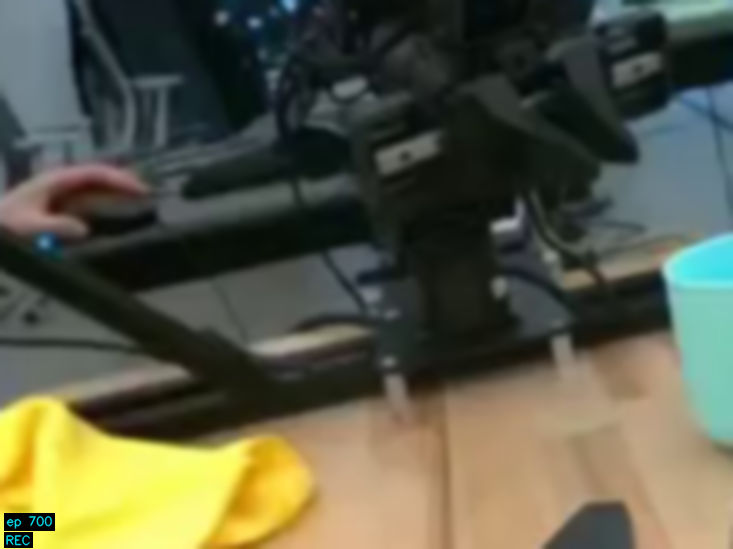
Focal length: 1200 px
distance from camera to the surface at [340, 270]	1222 mm
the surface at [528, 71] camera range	606 mm
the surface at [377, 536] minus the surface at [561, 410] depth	-94 mm
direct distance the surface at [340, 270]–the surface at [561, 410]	569 mm
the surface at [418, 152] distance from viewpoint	604 mm
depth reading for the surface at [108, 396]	834 mm
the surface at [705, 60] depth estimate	1120 mm
